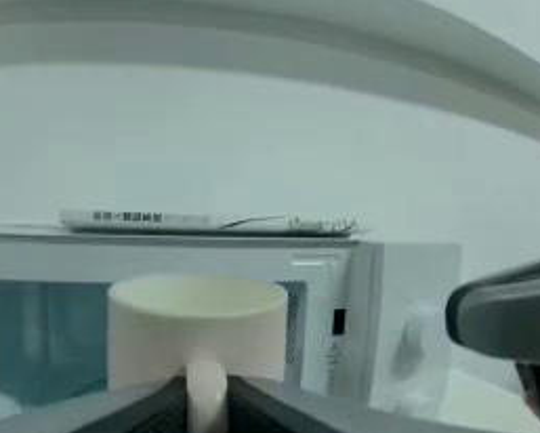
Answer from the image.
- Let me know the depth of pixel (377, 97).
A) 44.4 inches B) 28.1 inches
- B) 28.1 inches
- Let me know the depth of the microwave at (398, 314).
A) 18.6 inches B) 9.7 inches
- B) 9.7 inches
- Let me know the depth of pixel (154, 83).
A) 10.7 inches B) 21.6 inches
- B) 21.6 inches
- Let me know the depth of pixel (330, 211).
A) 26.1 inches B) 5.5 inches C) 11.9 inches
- A) 26.1 inches
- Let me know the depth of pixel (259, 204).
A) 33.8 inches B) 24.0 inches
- B) 24.0 inches
